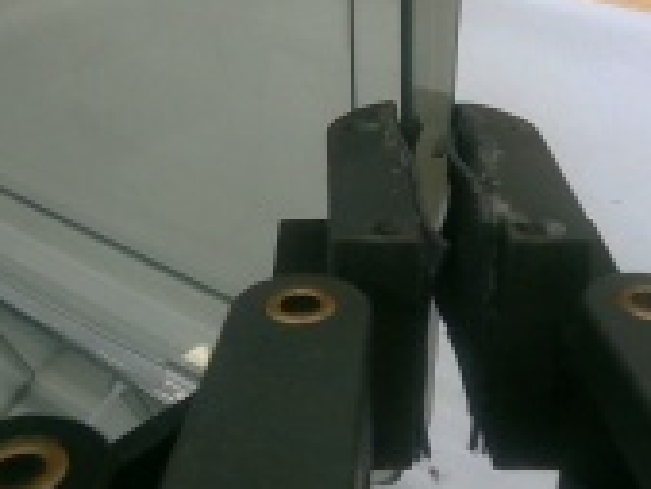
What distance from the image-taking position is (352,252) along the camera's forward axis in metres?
0.081

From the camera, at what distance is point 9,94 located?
0.184m

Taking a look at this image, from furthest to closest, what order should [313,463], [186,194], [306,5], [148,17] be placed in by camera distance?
[186,194]
[148,17]
[306,5]
[313,463]

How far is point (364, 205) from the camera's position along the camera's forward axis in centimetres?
8.6

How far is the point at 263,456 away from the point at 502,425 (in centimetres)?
3.4

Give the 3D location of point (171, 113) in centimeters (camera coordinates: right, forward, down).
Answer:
(-2.9, 15.9, -2.5)

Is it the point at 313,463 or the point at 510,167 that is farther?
the point at 510,167

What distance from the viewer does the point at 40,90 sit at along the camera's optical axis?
6.99 inches

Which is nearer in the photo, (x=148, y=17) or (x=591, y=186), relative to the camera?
(x=148, y=17)

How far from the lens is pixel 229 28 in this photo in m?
0.133

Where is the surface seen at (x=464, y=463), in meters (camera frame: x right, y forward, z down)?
(0.029, 0.177, 0.046)

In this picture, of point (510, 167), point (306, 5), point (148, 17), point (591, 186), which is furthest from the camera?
point (591, 186)

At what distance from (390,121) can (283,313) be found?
4.0cm

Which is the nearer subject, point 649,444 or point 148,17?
point 649,444

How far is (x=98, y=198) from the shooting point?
0.186 m

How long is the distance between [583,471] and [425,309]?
0.021 meters

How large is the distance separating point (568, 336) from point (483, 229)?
14 millimetres

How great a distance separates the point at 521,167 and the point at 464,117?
1.7 cm

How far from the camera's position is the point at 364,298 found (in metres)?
0.076

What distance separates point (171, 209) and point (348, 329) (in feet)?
0.359

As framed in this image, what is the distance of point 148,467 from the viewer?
67mm

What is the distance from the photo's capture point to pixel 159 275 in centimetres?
18.4

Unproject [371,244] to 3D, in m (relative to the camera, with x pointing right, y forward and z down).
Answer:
(0.005, 0.081, 0.000)
